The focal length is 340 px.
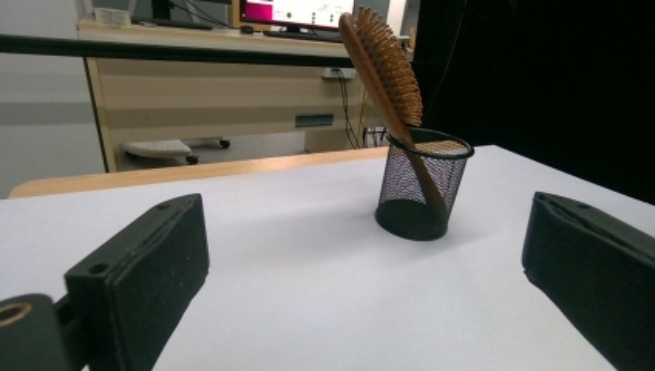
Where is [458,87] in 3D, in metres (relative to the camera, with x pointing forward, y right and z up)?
(1.524, 0.592, 0.449)

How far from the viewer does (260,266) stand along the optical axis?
0.29 metres

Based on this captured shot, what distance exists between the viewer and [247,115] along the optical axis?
1.52 m

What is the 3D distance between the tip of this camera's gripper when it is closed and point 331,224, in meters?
0.25

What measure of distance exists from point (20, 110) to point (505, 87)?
1.84 meters

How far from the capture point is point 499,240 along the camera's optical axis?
0.37 m

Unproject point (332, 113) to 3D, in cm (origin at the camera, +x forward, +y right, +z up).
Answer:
(172.6, 2.4, 37.0)

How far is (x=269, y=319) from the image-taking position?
24.1cm

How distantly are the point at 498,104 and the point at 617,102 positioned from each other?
44.9 cm

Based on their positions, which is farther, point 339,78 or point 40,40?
point 339,78

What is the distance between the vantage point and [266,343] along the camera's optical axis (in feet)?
0.73

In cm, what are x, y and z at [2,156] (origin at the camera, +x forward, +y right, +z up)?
(112.4, -109.9, 9.7)

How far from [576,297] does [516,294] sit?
25.1 centimetres

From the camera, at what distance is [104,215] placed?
1.104 feet

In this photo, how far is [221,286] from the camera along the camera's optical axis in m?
0.26

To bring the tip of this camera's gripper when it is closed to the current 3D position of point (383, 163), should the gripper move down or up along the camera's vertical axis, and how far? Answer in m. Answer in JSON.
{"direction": "up", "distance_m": 0.045}

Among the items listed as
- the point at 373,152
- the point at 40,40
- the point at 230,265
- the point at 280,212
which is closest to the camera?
the point at 230,265

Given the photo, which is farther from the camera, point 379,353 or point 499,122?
point 499,122

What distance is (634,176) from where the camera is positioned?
1114mm

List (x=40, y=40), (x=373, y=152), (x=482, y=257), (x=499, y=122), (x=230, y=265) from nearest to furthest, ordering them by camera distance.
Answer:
(x=230, y=265) → (x=482, y=257) → (x=373, y=152) → (x=40, y=40) → (x=499, y=122)

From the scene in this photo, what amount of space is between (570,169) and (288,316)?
1.42m

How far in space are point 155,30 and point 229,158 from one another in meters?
0.97

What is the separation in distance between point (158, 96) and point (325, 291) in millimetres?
1304

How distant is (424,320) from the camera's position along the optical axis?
0.25m

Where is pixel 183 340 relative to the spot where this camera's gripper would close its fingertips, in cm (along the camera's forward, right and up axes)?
(10.4, -10.4, -9.4)

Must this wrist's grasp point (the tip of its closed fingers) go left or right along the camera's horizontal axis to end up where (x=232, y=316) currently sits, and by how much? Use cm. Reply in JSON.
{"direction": "left", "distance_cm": 7.8}

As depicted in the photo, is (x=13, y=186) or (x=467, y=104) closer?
(x=13, y=186)
